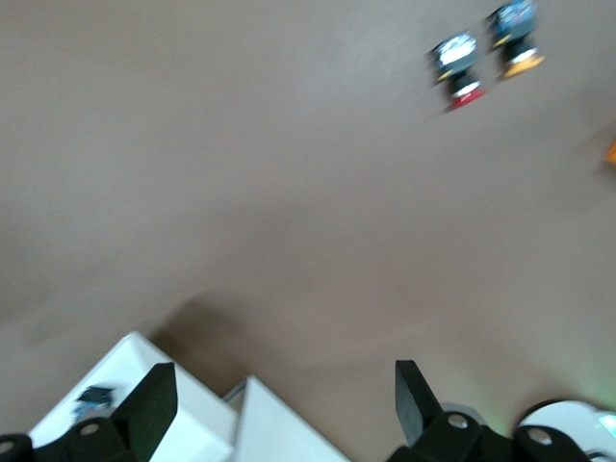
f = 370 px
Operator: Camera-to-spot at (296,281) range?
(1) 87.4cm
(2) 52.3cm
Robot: 2
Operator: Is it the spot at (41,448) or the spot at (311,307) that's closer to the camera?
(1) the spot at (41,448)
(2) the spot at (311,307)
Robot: 1
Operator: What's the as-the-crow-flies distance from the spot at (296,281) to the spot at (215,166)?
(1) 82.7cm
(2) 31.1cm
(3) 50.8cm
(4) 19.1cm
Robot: 4
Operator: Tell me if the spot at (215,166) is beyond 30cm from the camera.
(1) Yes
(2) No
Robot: 1
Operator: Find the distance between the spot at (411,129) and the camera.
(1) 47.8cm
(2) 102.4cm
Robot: 1
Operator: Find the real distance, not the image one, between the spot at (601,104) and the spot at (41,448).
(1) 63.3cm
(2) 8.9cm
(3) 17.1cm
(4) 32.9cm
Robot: 1
